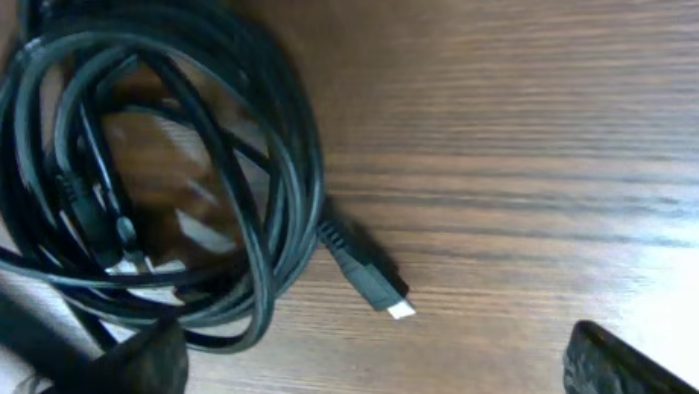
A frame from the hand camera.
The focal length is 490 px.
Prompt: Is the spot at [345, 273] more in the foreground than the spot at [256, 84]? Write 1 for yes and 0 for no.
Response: 0

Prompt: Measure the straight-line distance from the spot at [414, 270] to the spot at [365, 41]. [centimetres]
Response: 8.0

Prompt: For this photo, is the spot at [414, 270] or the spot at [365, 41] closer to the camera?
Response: spot at [365, 41]

